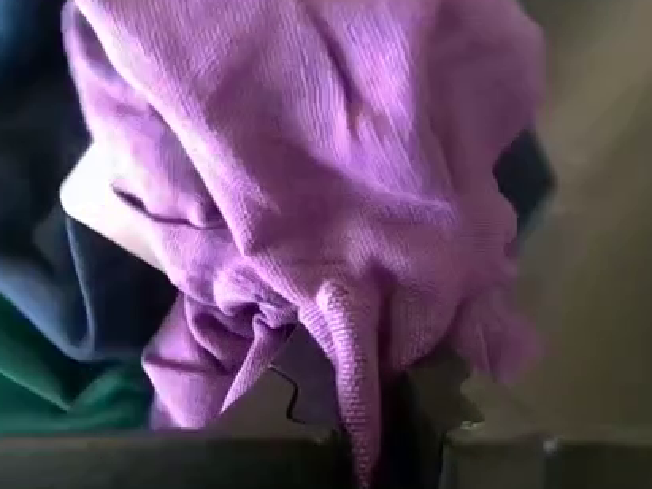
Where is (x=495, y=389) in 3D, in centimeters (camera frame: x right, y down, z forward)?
(2.3, 2.0, 7.0)

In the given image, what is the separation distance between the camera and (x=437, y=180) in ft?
0.294

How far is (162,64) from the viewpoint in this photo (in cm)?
8.9

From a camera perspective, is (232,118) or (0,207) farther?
(0,207)

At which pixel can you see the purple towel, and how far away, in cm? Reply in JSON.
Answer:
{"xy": [332, 332], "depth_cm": 7.9}

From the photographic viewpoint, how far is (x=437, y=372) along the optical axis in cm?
7.4

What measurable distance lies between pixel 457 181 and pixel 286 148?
32mm

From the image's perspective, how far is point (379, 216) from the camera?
0.090 meters

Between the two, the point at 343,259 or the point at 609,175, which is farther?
the point at 609,175

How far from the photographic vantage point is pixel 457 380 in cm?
7.2

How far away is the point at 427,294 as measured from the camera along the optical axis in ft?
0.285

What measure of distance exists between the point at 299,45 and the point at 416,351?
0.182 feet

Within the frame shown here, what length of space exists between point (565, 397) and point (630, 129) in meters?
0.109

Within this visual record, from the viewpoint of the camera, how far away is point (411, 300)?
3.41 inches

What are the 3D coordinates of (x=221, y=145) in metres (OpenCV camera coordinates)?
(-0.018, -0.017, 0.089)

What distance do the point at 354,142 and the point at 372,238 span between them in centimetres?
1.7

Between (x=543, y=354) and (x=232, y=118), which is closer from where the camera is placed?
(x=232, y=118)

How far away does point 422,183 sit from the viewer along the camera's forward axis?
89 mm
